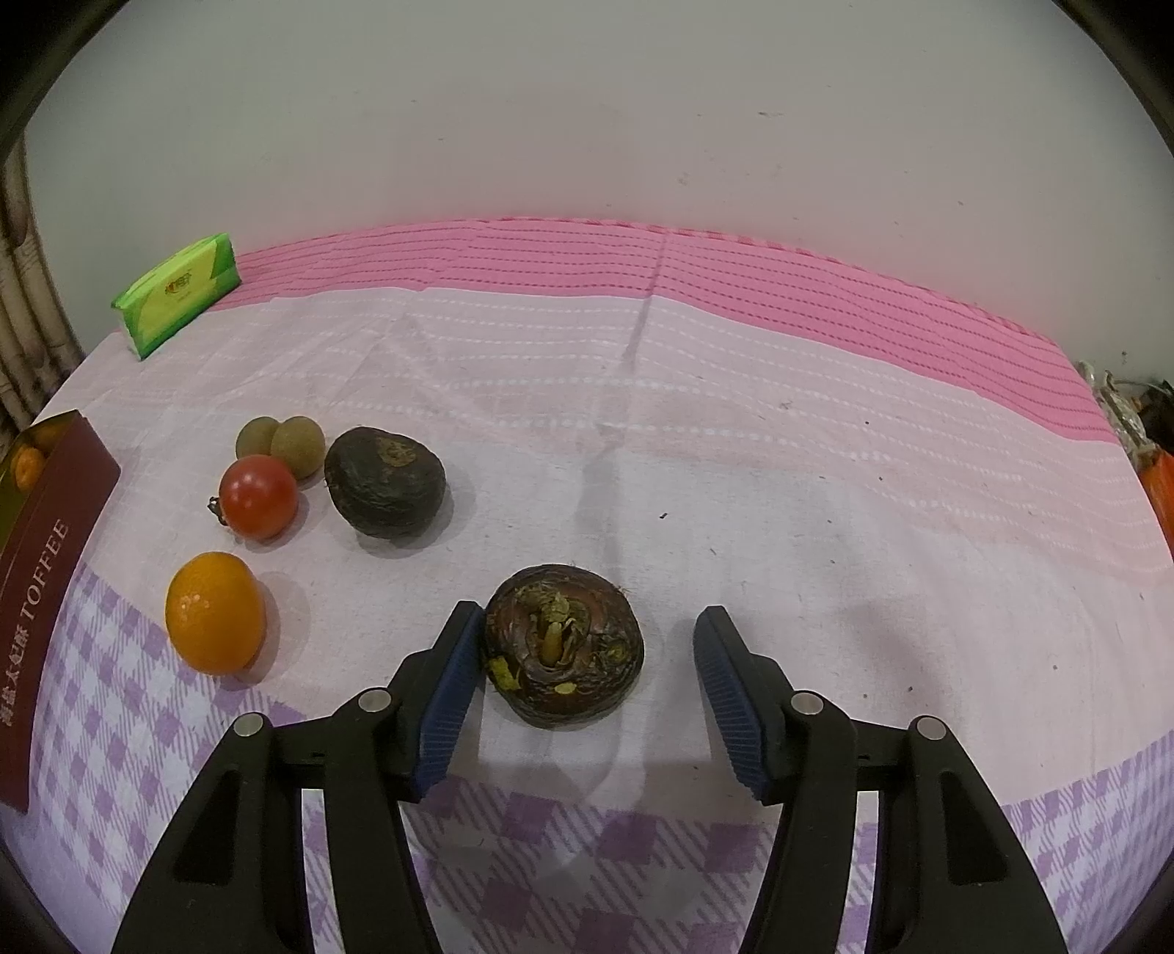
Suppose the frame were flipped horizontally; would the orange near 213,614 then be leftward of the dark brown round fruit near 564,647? no
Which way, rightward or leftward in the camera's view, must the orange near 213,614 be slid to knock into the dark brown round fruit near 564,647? rightward
